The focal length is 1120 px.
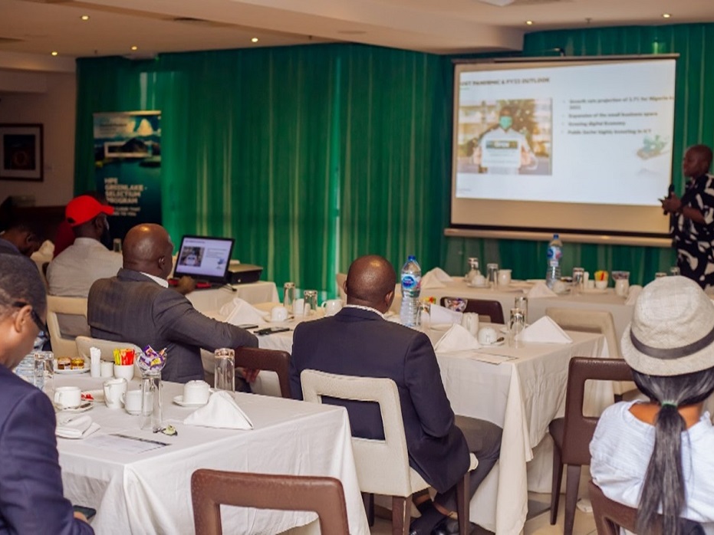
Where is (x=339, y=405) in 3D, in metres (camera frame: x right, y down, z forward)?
(-0.07, 0.52, 4.17)

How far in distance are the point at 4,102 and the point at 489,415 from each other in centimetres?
1271

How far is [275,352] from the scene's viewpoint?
4606 millimetres

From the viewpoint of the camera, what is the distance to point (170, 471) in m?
3.12

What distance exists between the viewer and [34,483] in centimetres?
227

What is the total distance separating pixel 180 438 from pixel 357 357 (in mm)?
1011

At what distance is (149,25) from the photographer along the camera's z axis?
10.5 metres

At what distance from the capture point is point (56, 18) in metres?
10.1

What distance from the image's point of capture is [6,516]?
7.47 feet

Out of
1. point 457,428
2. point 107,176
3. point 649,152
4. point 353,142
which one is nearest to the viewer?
point 457,428

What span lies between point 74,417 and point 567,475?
2.28 meters

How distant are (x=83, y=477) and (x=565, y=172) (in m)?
7.61

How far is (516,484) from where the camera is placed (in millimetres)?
4748

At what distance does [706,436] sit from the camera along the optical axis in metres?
2.39

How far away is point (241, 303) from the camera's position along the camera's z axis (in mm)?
6013

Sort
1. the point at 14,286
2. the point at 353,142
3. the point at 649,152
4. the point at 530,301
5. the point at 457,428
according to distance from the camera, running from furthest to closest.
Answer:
the point at 353,142
the point at 649,152
the point at 530,301
the point at 457,428
the point at 14,286

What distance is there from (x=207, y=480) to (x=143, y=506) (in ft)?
1.49

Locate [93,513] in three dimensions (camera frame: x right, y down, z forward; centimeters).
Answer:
(-74, 69, 314)

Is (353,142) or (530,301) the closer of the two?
(530,301)

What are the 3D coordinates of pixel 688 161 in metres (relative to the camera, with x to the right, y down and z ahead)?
(2.41, -0.77, 8.10)

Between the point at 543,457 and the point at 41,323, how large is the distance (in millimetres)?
3698

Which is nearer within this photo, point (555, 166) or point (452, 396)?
point (452, 396)

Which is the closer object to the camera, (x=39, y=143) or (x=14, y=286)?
(x=14, y=286)
